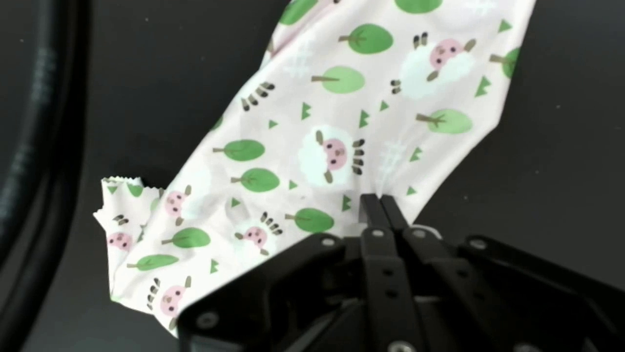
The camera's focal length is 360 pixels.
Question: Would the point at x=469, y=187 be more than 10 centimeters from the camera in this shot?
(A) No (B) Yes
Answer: B

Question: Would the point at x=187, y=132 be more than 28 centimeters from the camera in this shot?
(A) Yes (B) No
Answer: B

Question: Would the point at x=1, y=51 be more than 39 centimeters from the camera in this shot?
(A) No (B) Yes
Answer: A

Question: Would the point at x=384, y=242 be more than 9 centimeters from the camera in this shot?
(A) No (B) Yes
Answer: B

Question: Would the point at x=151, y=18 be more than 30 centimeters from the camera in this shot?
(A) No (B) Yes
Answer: A

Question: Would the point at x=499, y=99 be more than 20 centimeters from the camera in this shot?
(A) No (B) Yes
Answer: A

